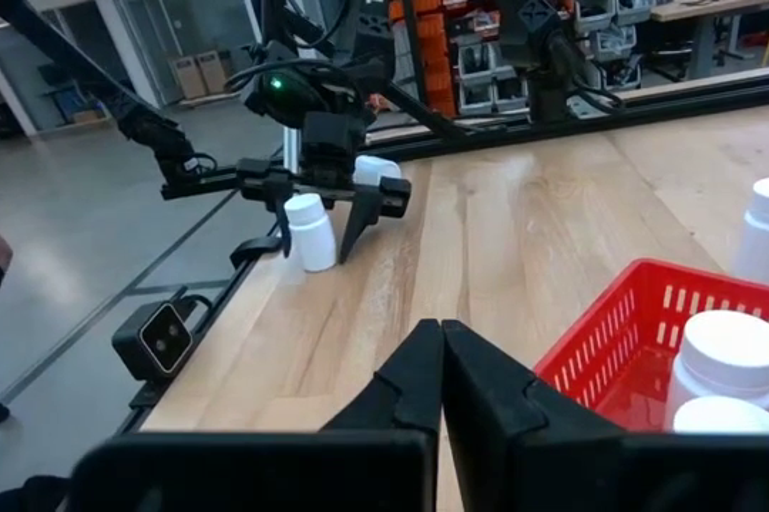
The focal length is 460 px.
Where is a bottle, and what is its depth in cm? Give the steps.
Position in the image: (306, 214)
Opposite edges: (302, 195), (321, 271)
Apparent span = sqrt((321 - 302)^2 + (271 - 195)^2) = 78 px
True span: about 7.8 cm
Distance = focal length * true span / apparent span = 460 * 7.8 / 78 = 46.0 cm
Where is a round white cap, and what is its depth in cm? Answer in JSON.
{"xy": [711, 414], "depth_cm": 16.2}
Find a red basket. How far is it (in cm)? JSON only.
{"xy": [607, 364], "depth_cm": 26.0}
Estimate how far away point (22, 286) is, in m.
2.768
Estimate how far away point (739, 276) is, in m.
0.322
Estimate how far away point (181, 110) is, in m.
5.787
